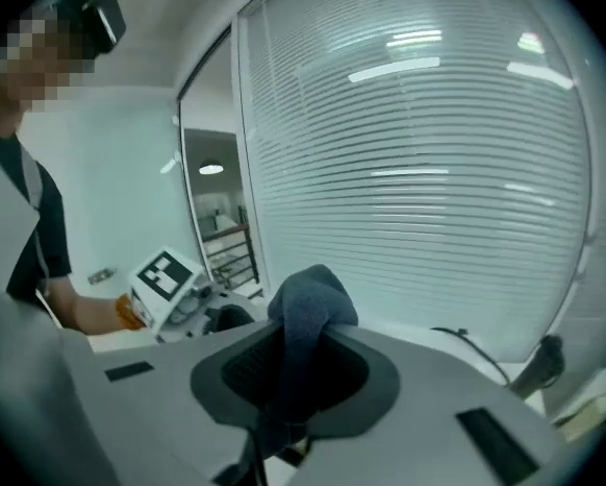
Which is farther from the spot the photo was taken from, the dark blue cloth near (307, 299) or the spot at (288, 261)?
The spot at (288, 261), by depth.
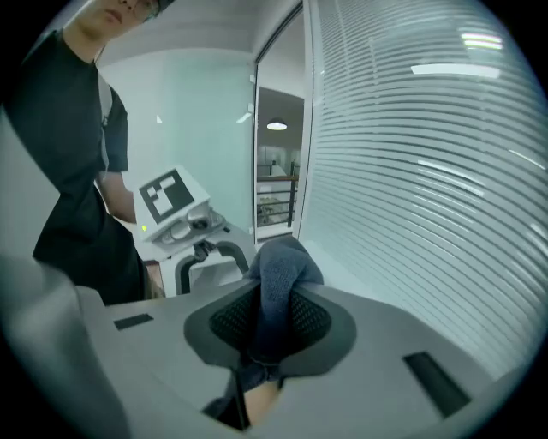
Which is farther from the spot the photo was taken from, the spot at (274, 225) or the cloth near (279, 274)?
The spot at (274, 225), by depth.
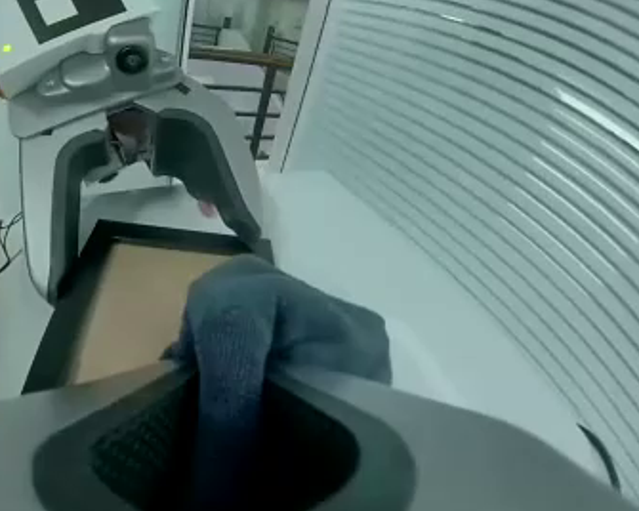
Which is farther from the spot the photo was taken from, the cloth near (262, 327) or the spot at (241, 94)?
The spot at (241, 94), by depth.
